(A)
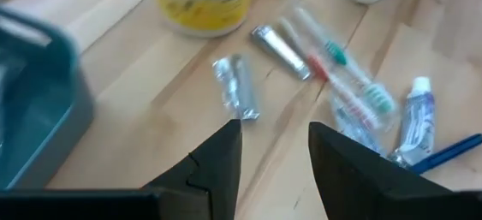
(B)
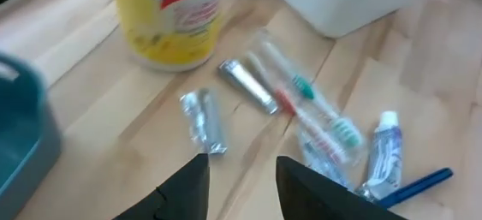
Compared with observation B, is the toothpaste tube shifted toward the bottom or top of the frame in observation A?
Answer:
top
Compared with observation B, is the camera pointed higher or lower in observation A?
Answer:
lower
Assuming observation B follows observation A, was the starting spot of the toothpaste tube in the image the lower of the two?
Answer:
no
